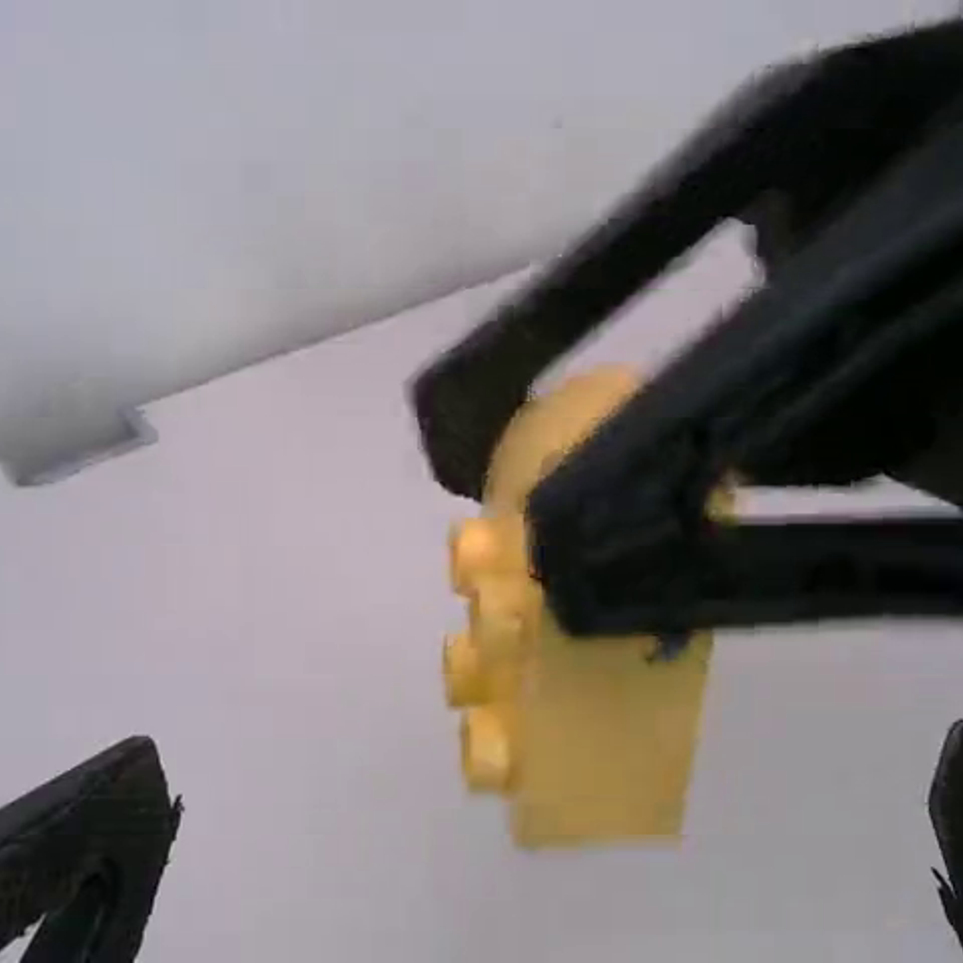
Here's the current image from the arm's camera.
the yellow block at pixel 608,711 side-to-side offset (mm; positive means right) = +7
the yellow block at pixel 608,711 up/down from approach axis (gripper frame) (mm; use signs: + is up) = +11
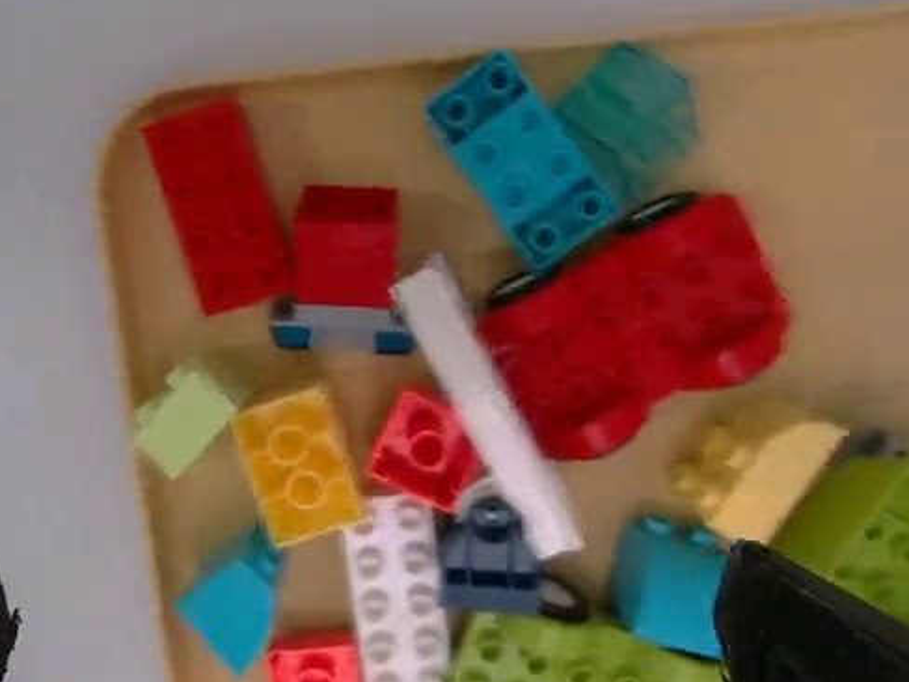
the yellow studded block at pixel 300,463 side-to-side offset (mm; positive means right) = -20
